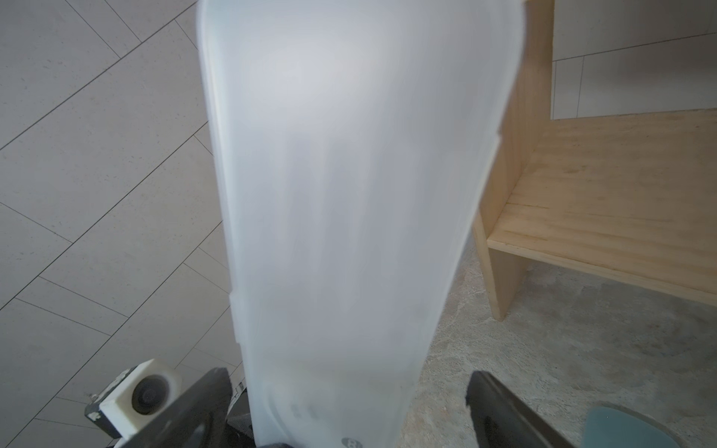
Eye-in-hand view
Q1. Is the gap between the camera and point (132,291) smaller than 200 mm?
Options: No | Yes
A1. No

Q2. How far off is point (646,280) from whoever took this picture?
Options: 356 mm | 204 mm
A2. 204 mm

Q3. What distance separates point (215,414) from the camera?
Options: 82 mm | 20 mm | 40 mm | 165 mm
A3. 82 mm

Q4. How far into the scene is point (642,24), counting from the camera?
Options: 675 mm | 341 mm | 950 mm | 480 mm
A4. 341 mm

Q5. I'd like the distance from the camera to point (176,135).
Options: 616 mm | 218 mm | 308 mm | 436 mm
A5. 436 mm

